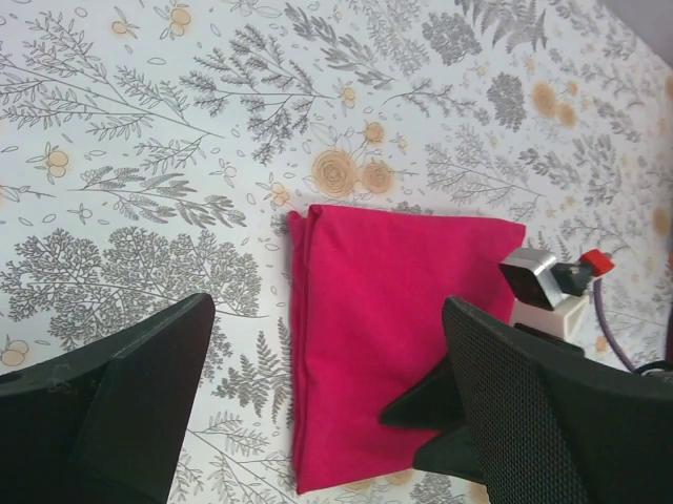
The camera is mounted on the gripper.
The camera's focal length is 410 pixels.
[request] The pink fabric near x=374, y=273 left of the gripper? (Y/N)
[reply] N
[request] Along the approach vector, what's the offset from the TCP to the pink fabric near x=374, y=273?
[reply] 11.3 centimetres
